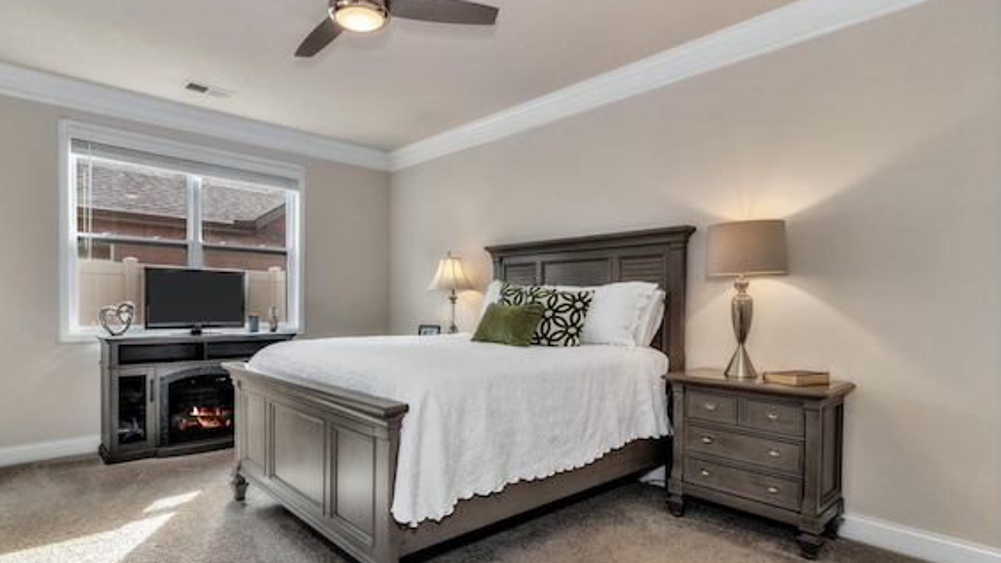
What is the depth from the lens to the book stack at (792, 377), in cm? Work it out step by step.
Edge pixels: (762, 377), (830, 377)
Physical span across the line of sight ≈ 32.7 cm
Apparent span = 830 - 762 = 68 px
Focal length ≈ 530 px
Distance = focal length × physical span / apparent span = 530 × 32.7 / 68 = 254.9 cm
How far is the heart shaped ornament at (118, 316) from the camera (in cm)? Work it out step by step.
Edge pixels: (98, 318), (134, 318)
Physical span across the line of sight ≈ 27.4 cm
Apparent span = 134 - 98 = 36 px
Distance = focal length × physical span / apparent span = 530 × 27.4 / 36 = 403.4 cm
